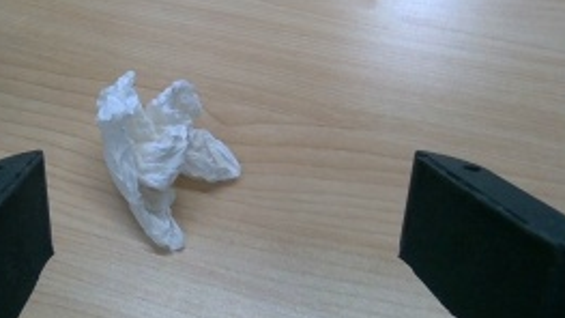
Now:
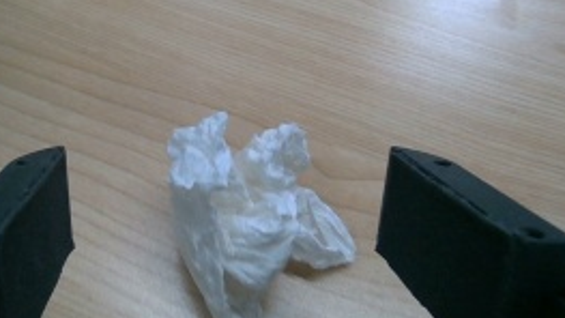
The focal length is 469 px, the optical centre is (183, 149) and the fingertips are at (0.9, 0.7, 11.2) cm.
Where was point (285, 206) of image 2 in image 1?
[177, 131]
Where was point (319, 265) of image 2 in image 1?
[211, 179]
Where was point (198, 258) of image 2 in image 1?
[120, 171]
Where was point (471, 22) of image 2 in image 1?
[338, 6]
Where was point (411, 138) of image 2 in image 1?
[290, 92]
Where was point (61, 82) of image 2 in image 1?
[22, 80]
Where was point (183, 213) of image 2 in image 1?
[106, 142]
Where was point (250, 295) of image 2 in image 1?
[159, 197]
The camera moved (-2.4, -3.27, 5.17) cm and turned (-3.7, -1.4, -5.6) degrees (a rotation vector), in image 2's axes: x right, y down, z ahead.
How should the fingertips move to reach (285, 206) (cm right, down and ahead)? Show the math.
Same point in image 1: (177, 131)
Lens distortion: small
With the camera's turn undone = (177, 131) rotated by (3.7, 1.4, 5.6) degrees = (192, 101)
Parallax in y = 101 − 206 = -105 px
Pixels from centre = 101 − 149 = -48 px
Depth = (focal length × move down − pixels from centre × move ahead) / parallax = (469 × (-3.27) − (-48) × 5.17) / (-105) = (-1533.63 − (-248.16)) / (-105) = -1285.47 / (-105) = 12.2 cm
Right of the camera = (x − centre x) × depth / focal length = (285 − 183) × 12.2 / 469 = 2.7 cm
Down from the camera = (y − centre y) × depth / focal length = (206 − 149) × 12.2 / 469 = 1.5 cm
Offset = (right, down, depth) − fingertips = (2.7, 1.5, 12.2) − (0.9, 0.7, 11.2) = (1.8, 0.8, 1.0) cm
Between the fingers? maybe
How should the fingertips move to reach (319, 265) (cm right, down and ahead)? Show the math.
Same point in image 1: (211, 179)
Lens distortion: small
With the camera's turn undone = (211, 179) rotated by (3.7, 1.4, 5.6) degrees = (221, 152)
Parallax in y = 152 − 265 = -113 px
Pixels from centre = 152 − 149 = 3 px
Depth = (focal length × move down − pixels from centre × move ahead) / parallax = (469 × (-3.27) − 3 × 5.17) / (-113) = (-1533.63 − 15.51) / (-113) = -1549.14 / (-113) = 13.7 cm
Right of the camera = (x − centre x) × depth / focal length = (319 − 183) × 13.7 / 469 = 4.0 cm
Down from the camera = (y − centre y) × depth / focal length = (265 − 149) × 13.7 / 469 = 3.4 cm
Offset = (right, down, depth) − fingertips = (4.0, 3.4, 13.7) − (0.9, 0.7, 11.2) = (3.1, 2.7, 2.5) cm
Between the fingers? no
